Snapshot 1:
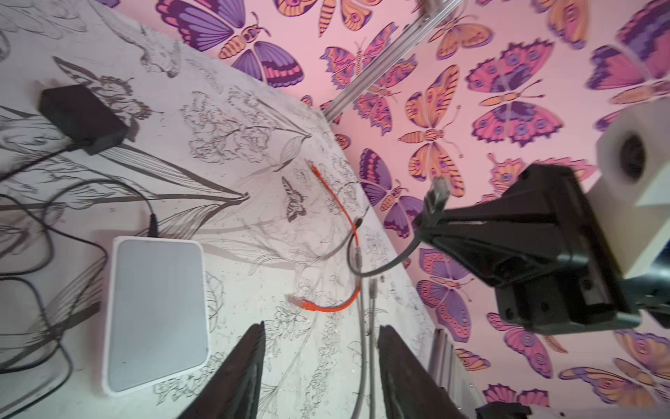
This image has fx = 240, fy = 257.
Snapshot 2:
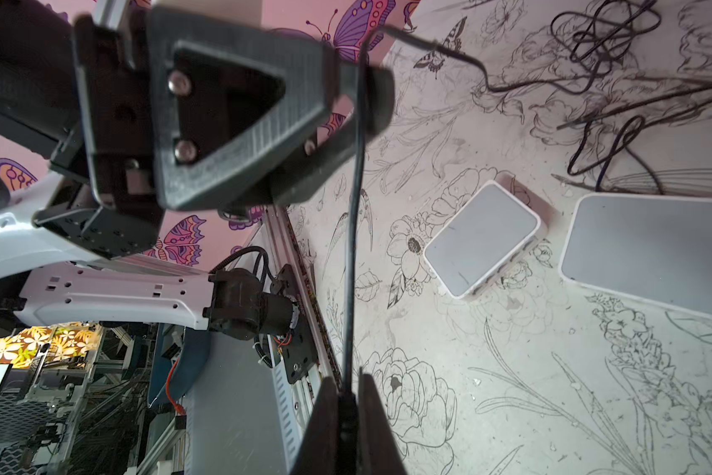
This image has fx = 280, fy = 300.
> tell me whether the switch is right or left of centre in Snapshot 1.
Left
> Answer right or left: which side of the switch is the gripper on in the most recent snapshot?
Left
